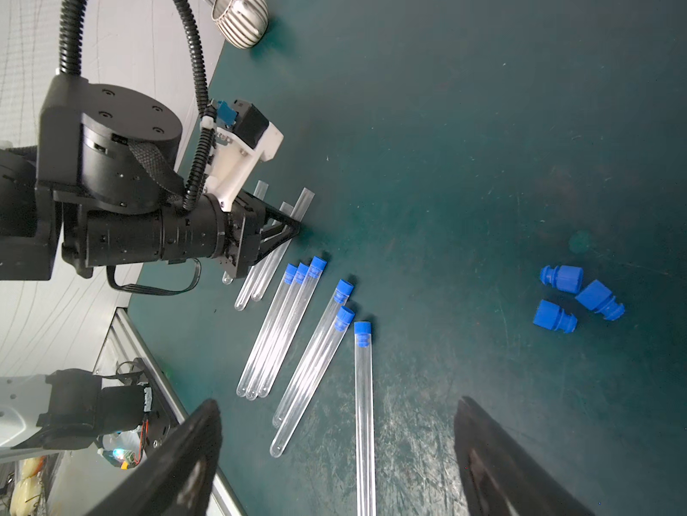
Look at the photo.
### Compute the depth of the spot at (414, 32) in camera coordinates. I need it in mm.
329

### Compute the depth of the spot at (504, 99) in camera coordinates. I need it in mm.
252

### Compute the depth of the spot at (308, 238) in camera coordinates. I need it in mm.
347

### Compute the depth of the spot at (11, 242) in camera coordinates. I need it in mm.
178

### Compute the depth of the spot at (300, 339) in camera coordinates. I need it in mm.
316

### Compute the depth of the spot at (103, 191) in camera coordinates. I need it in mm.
187

